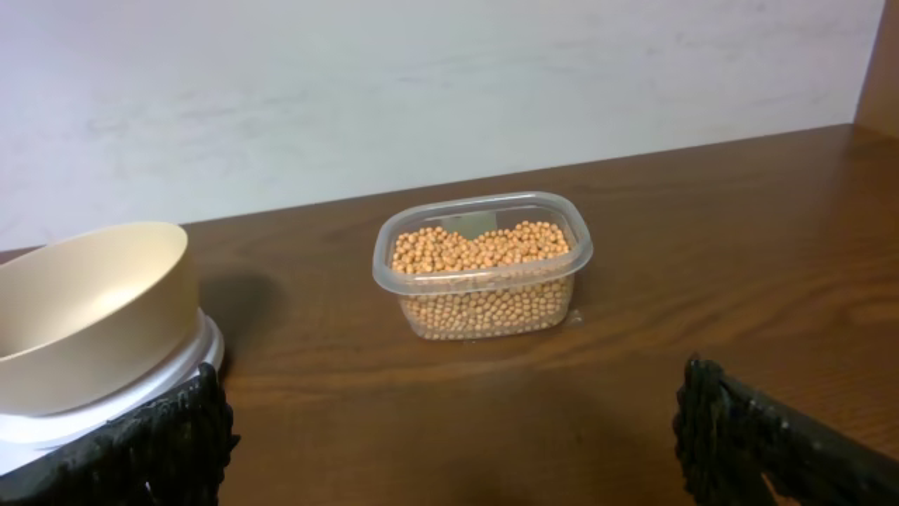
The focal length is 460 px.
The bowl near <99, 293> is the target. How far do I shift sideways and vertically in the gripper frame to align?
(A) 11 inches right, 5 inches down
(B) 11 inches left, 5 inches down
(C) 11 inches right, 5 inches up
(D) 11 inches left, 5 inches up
(B)

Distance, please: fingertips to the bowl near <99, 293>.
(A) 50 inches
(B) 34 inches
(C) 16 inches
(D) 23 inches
(C)

